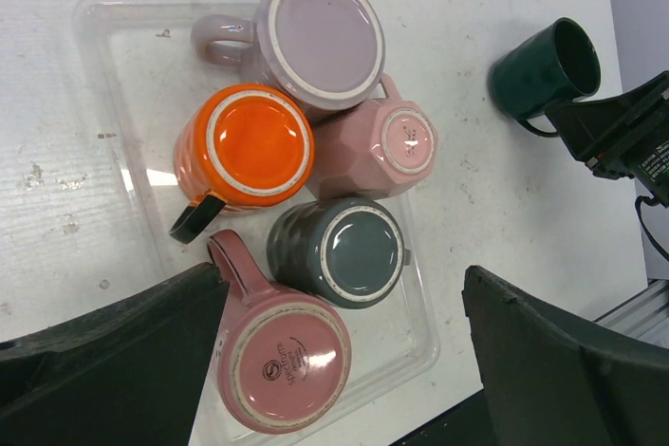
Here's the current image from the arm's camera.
With respect to the green mug at (546, 74), the lilac mug at (314, 53) is positioned to the left in the frame.
The lilac mug at (314, 53) is the target; the vertical direction the pink mug at (379, 140) needs to travel in the image is up.
In this photo, the way the green mug at (546, 74) must go, left or right, to reach the pink mug at (379, 140) is left.
